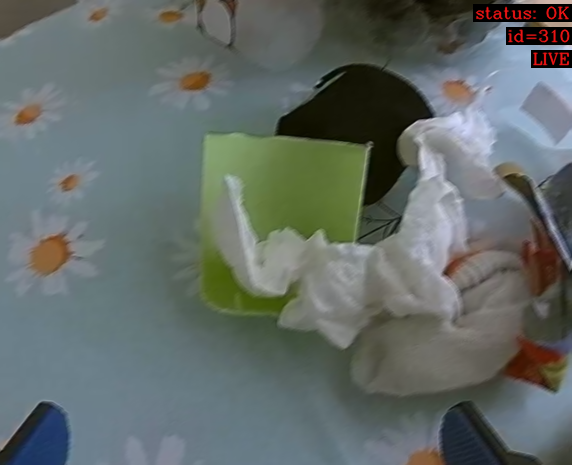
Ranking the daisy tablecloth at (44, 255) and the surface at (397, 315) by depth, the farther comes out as the daisy tablecloth at (44, 255).
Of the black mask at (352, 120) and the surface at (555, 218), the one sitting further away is the black mask at (352, 120).
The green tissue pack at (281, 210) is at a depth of 8.0 inches.
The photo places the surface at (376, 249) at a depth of 7.4 inches.
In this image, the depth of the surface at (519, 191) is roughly 8.0 inches.
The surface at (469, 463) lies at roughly 3.6 inches from the camera.
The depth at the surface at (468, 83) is 13.0 inches.
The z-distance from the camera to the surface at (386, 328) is 7.8 inches.
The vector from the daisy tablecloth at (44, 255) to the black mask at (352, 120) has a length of 7.6 inches.
